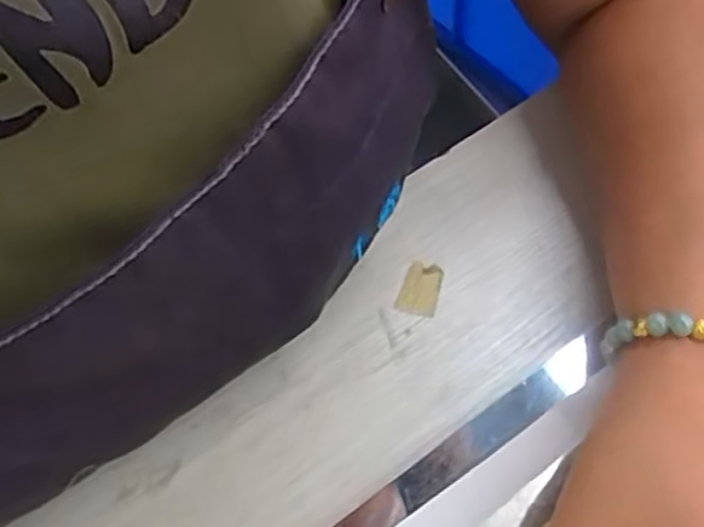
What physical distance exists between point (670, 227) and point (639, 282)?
0.022m

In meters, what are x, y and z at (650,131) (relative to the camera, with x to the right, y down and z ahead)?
(0.114, -0.051, 0.291)

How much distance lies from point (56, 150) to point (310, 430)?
151 mm

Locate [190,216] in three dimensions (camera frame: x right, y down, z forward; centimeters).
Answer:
(-4.3, -1.2, 21.4)

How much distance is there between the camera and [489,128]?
383 millimetres

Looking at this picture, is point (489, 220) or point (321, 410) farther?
point (489, 220)

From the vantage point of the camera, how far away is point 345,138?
0.253 m

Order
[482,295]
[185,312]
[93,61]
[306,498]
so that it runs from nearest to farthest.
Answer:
[93,61] < [185,312] < [306,498] < [482,295]

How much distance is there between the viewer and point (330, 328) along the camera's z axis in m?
0.339

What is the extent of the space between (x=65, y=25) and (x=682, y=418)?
0.203 m

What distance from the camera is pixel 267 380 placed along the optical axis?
1.077 ft

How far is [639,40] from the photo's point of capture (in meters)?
0.317

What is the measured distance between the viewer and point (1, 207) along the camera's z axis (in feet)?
0.722

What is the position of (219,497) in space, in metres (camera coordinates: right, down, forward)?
(-0.051, 0.092, 0.306)

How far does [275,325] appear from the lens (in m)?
0.286

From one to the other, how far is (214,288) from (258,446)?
9.7 cm

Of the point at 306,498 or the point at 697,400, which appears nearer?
the point at 697,400

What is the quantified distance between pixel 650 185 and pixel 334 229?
116 mm

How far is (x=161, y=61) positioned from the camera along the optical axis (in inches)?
8.86

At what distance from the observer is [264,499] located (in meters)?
0.303

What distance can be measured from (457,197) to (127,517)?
200 mm

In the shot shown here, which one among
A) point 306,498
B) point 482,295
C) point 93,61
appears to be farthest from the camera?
point 482,295

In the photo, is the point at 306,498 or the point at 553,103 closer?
the point at 306,498
